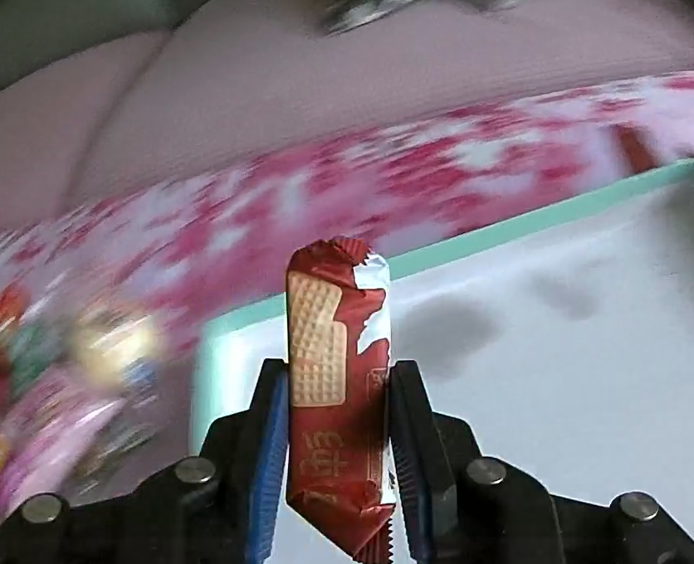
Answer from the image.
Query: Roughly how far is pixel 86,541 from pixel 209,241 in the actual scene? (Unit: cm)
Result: 30.0
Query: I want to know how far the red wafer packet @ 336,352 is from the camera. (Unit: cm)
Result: 11.0
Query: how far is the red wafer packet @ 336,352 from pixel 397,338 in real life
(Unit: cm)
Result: 15.3
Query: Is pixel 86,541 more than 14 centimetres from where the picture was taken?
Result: No.
